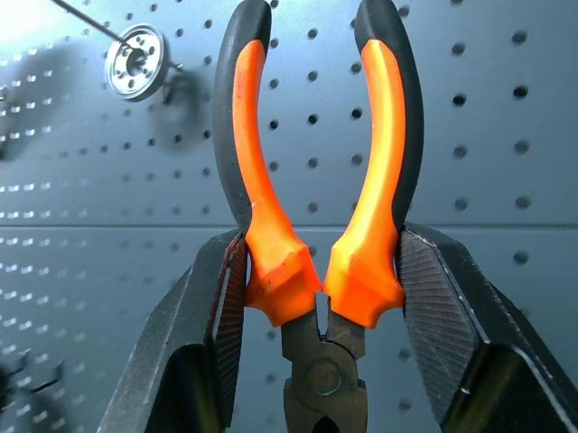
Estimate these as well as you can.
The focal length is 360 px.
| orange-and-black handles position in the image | 377,179 |
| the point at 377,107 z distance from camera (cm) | 9.1 |
